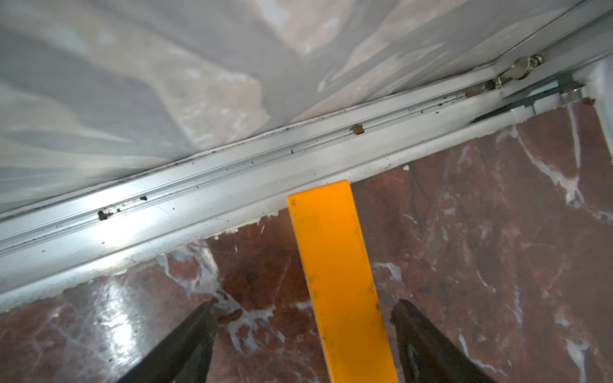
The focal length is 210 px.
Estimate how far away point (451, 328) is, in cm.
11.3
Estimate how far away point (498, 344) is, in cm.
11.5
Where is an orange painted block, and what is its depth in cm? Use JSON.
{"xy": [322, 208], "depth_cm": 9.2}
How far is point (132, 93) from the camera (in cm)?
7.6
